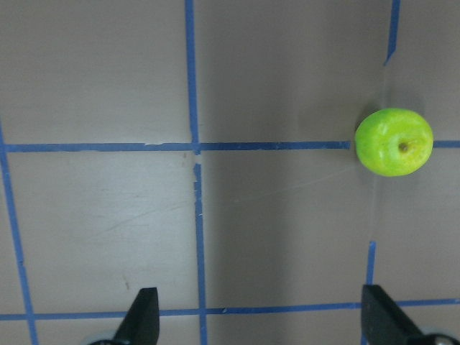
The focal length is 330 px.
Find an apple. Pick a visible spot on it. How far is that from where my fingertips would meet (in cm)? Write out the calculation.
Where the fingertips would meet: at (257, 293), depth: about 16.0 cm
Apple: at (393, 138), depth: about 36.8 cm
Forward = object depth - fingertip depth = 36.8 - 16.0 = 20.8 cm
Right of the fingertips: about 16.6 cm
Down from the fingertips: about -9.7 cm
Distance = sqrt(forward^2 + right^2 + down^2) = sqrt(20.8^2 + 16.6^2 + (-9.7)^2) = 28.3 cm
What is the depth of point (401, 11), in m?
0.397
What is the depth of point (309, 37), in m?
0.398
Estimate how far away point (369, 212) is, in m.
0.454
